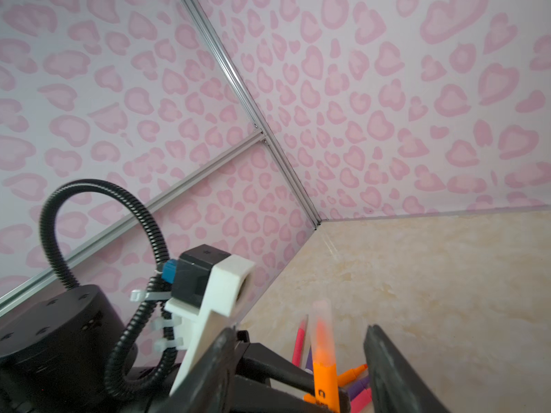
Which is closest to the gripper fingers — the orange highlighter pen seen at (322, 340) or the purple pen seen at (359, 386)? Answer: The orange highlighter pen
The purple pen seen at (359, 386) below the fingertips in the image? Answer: Yes
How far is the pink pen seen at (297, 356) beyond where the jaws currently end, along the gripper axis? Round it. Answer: ~22 cm
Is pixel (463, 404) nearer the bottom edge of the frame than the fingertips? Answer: Yes
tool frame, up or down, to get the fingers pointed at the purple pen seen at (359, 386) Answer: Down
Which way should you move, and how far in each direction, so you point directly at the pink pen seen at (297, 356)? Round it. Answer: Right 0 cm and down 37 cm
